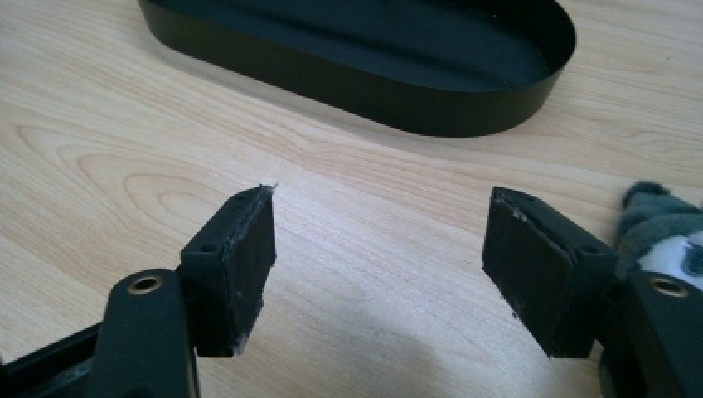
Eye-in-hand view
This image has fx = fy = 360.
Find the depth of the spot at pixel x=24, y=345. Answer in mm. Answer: 124 mm
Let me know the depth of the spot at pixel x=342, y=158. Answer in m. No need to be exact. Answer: 0.18 m
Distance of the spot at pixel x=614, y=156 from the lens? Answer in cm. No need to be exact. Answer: 19 cm
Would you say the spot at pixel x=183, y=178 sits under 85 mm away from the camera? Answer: nope
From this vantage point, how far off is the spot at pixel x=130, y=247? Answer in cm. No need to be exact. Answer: 15 cm
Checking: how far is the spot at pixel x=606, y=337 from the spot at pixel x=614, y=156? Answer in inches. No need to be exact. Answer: 6 in
